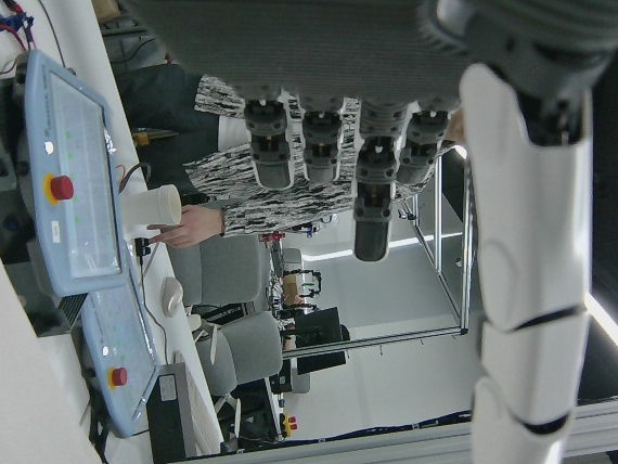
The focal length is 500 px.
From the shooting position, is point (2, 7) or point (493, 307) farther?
point (2, 7)

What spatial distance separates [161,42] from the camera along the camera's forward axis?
88 millimetres

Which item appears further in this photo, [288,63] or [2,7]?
[2,7]

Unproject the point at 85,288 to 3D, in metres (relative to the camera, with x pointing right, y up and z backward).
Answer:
(-0.292, -0.074, -0.664)

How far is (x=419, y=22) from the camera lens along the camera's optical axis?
7.7 cm

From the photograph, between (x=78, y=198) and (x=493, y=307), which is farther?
(x=78, y=198)

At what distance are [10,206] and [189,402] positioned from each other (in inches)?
24.63

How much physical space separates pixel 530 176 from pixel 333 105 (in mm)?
106

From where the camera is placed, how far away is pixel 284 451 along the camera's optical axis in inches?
25.80

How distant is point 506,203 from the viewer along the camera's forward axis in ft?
0.266

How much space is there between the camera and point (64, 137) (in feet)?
2.155

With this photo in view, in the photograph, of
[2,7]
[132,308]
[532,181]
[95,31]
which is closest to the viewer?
[532,181]

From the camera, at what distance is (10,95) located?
599mm

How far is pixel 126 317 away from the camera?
0.943 meters

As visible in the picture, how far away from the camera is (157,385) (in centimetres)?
107.0

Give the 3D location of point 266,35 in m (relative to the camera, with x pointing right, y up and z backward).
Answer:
(-0.007, 0.033, -0.082)

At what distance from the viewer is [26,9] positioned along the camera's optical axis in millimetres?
844

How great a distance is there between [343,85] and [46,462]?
615 mm

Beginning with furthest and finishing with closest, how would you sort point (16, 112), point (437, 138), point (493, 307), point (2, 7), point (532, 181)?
point (2, 7), point (16, 112), point (437, 138), point (493, 307), point (532, 181)

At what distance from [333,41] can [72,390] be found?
80.5cm

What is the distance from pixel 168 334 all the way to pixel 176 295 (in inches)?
4.18

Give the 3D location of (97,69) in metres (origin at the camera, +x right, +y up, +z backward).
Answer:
(-0.473, 0.362, -1.124)

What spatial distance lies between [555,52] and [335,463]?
2.131 feet
